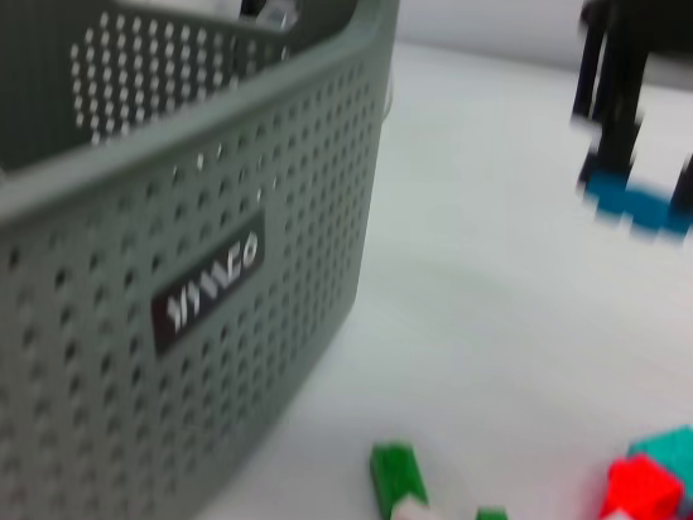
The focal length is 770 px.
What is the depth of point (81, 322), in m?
0.172
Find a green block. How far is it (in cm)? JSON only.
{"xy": [394, 468], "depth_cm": 29.1}
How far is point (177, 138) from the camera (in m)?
0.172
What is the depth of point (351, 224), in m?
0.332
